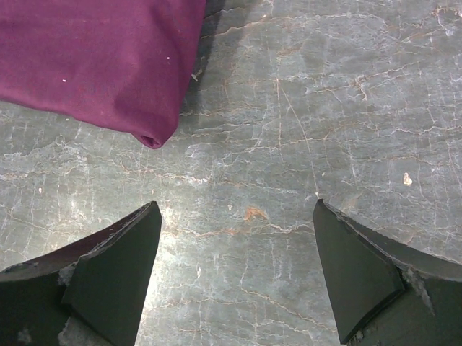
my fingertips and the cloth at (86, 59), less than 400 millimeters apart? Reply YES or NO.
YES
